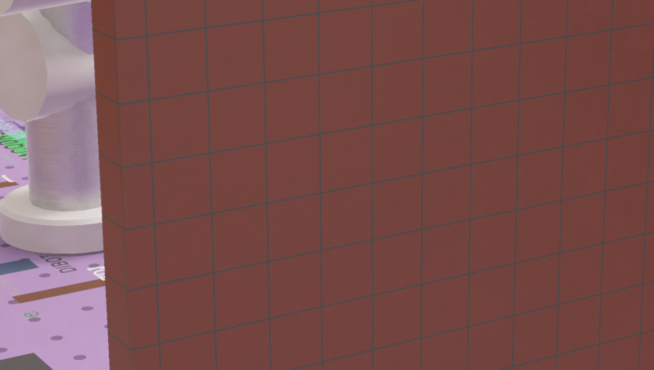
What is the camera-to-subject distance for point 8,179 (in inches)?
72.86

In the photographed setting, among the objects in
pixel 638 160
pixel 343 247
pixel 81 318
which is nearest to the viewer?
pixel 343 247

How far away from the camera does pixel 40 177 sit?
1.63 m

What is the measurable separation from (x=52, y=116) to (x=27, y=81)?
0.145 feet

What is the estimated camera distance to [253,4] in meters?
0.61

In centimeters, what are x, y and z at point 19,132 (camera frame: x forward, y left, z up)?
(202.4, 35.1, 6.0)

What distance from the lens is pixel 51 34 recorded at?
1564 mm

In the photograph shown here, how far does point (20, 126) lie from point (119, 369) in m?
1.45

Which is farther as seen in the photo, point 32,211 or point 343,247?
point 32,211

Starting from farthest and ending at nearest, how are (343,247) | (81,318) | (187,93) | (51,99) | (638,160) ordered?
(51,99) > (81,318) > (638,160) > (343,247) > (187,93)

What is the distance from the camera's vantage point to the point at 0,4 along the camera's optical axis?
55.47 inches

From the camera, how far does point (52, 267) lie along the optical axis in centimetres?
159.3

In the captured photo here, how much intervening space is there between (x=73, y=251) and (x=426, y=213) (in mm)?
984

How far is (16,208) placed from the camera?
1.64 m

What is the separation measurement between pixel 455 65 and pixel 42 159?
3.327 feet

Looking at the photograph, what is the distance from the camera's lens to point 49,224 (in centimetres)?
160.9

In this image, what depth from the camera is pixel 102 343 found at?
1.42 meters

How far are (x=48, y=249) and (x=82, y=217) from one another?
0.04 m

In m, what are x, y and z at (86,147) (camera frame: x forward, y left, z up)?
(1.621, 0.220, 0.034)

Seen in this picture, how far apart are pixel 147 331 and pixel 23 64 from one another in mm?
996

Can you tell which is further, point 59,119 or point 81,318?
point 59,119

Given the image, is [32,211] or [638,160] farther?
[32,211]

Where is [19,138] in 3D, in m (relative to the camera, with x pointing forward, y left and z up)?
(2.000, 0.347, 0.053)
